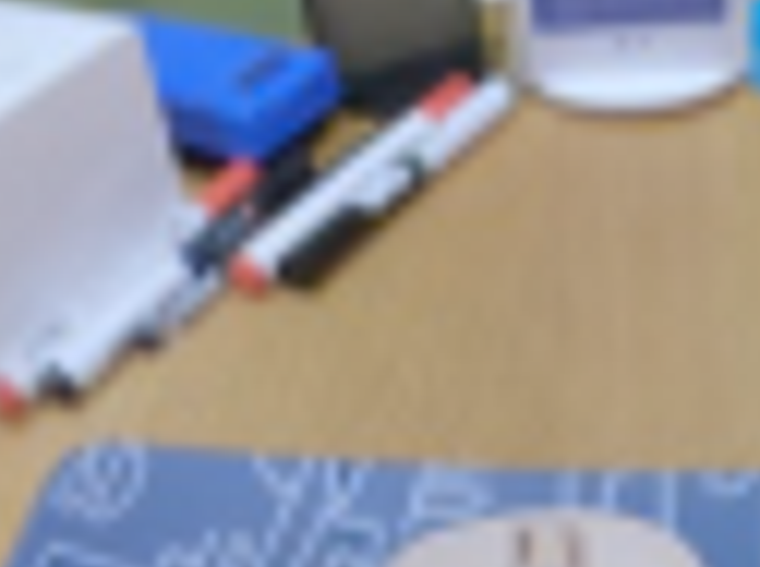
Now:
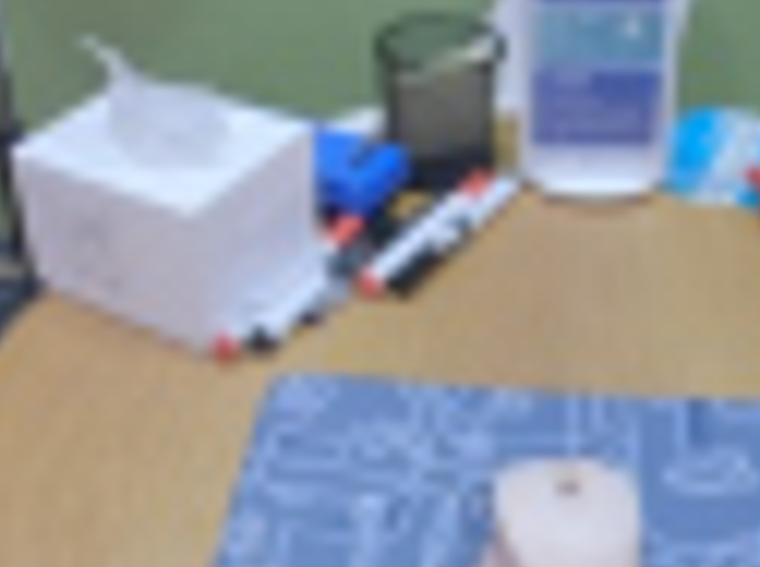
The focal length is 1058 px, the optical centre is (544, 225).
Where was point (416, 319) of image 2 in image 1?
[318, 329]
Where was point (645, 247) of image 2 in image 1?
[717, 179]
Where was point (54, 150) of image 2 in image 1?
out of view
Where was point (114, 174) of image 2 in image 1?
out of view
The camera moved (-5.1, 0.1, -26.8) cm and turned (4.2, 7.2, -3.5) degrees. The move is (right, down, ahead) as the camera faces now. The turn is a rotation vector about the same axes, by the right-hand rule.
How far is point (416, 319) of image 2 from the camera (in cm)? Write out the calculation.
Same point in image 1: (318, 329)
Lens distortion: small
With the camera's turn undone = (318, 329) rotated by (-4.2, -7.2, 3.5) degrees = (163, 394)
Parallax in x = 163 - 416 = -253 px
Pixels from centre = 163 - 544 = -381 px
Depth = (focal length * move right - pixels from centre * move ahead) / parallax = (1058 * (-5.1) - (-381) * (-26.8)) / (-253) = (-5395.8 - 10210.8) / (-253) = -15606.6 / (-253) = 61.7 cm
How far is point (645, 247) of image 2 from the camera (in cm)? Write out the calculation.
Same point in image 1: (717, 179)
Lens distortion: small
With the camera's turn undone = (717, 179) rotated by (-4.2, -7.2, 3.5) degrees = (583, 263)
Parallax in x = 583 - 645 = -62 px
Pixels from centre = 583 - 544 = 39 px
Depth = (focal length * move right - pixels from centre * move ahead) / parallax = (1058 * (-5.1) - 39 * (-26.8)) / (-62) = (-5395.8 - (-1045.2)) / (-62) = -4350.6 / (-62) = 70.2 cm
